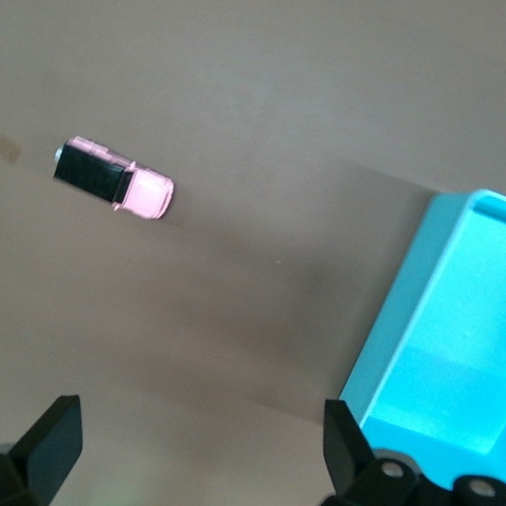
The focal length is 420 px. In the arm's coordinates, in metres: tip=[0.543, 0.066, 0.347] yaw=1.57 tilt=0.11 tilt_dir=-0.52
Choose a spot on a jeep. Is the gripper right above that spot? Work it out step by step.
Jeep: at (116, 180)
Where the gripper would land: (237, 247)
Gap right in the picture ≈ -0.127 m
Gap up in the picture ≈ 0.084 m
Picture right, in the arm's axes = (cos(yaw), sin(yaw)) = (cos(1.57), sin(1.57)) = (0.001, 1.000)
Picture up, in the arm's axes = (-sin(yaw), cos(yaw)) = (-1.000, 0.001)
Move = gap right × picture right + gap up × picture up = -0.127 × (0.001, 1.000) + 0.084 × (-1.000, 0.001) = (-0.084, -0.127) m
Goal = tip + move = (0.543, 0.066) + (-0.084, -0.127) = (0.459, -0.061) m
Length of the move = √((-0.084)² + (-0.127)²) = 0.152 m
Lined up (within 0.02 m)? 0.152 ≥ 0.02, so no
